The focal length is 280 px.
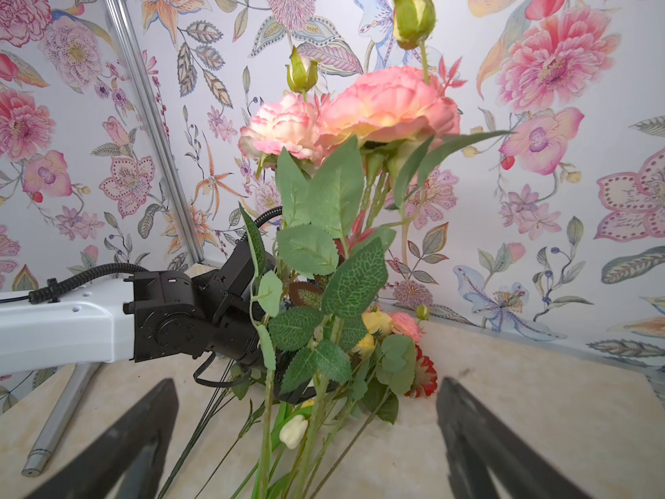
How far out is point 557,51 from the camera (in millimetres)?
424

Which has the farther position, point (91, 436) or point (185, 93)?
point (185, 93)

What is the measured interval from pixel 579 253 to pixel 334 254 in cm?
57.4

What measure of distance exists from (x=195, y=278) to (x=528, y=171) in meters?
0.548

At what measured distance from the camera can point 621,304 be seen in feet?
1.834

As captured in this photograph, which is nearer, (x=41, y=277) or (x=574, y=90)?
(x=574, y=90)

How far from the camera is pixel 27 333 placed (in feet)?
0.612

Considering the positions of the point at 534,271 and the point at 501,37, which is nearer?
the point at 501,37

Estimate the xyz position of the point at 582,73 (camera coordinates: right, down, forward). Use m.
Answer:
(0.354, -0.235, 0.427)

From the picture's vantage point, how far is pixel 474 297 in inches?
25.70

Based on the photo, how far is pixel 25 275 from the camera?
558 mm

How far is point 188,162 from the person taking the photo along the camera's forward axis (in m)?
0.784

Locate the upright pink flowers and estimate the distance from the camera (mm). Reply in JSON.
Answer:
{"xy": [387, 103], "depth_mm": 151}

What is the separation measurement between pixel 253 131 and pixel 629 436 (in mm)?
678

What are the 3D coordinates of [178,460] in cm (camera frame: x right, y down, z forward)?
(-25.3, 32.0, 44.4)

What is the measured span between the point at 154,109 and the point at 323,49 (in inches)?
20.90

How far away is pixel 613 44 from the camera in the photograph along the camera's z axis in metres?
0.405

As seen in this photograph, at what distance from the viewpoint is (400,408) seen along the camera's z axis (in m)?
0.521
